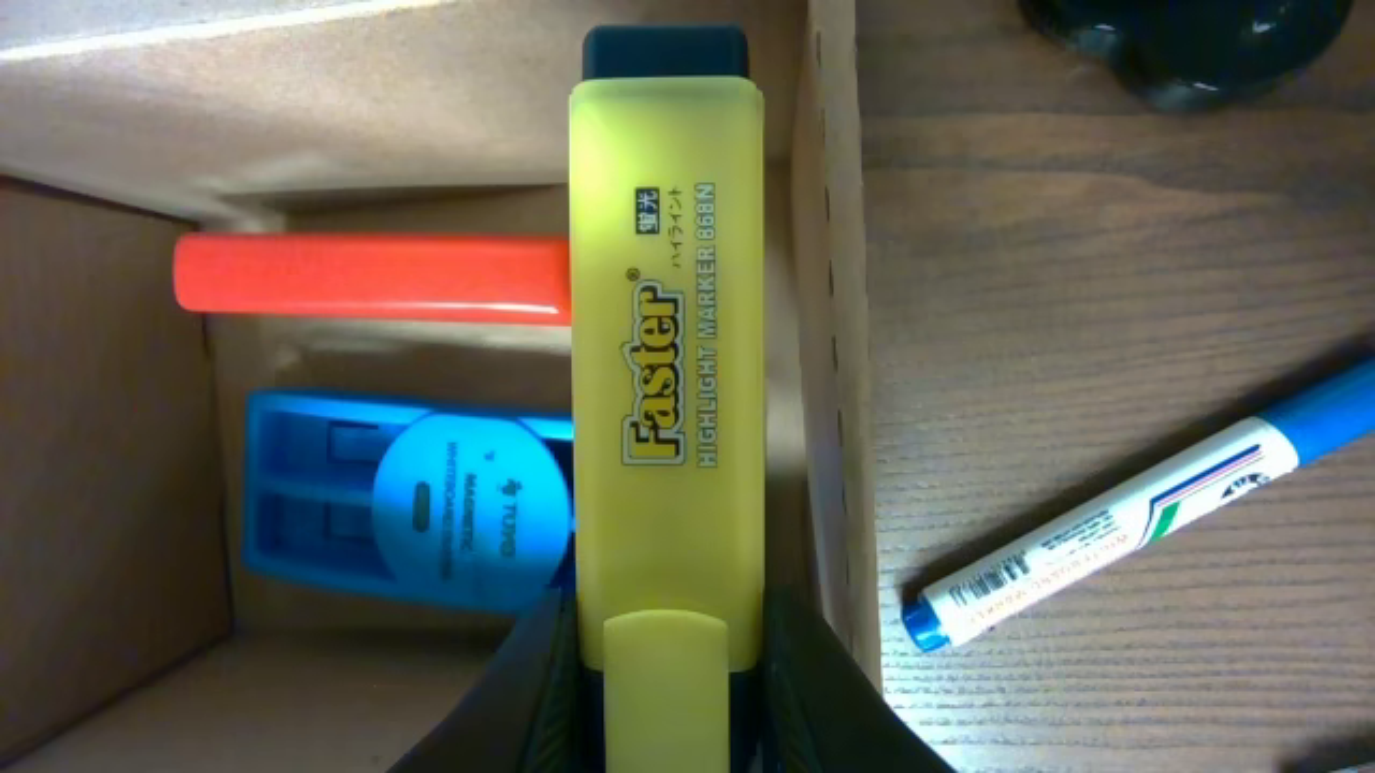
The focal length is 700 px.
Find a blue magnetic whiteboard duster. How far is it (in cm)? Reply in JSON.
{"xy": [409, 497], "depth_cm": 18.0}
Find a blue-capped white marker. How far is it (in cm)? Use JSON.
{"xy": [1277, 441], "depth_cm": 16.5}
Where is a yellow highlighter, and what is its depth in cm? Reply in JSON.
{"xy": [667, 106], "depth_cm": 7.5}
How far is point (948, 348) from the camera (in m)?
0.188
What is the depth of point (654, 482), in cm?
7.8
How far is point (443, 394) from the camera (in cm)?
20.8
